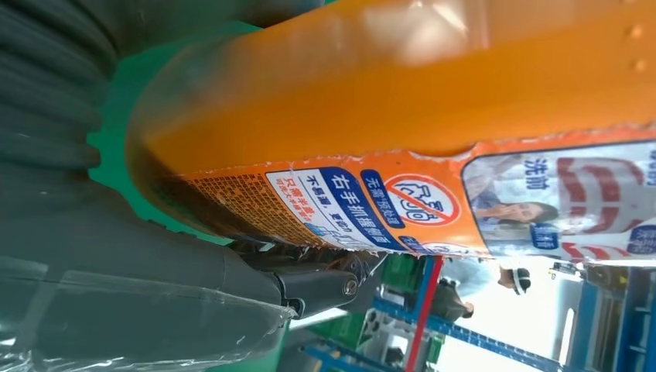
The camera sees the surface at (396, 263) at a depth of 2.2 metres.
The distance between the camera and the surface at (557, 286) comes out to 4.4 metres.
The actual distance between the surface at (396, 263) and the surface at (557, 286) is close to 3.5 metres.
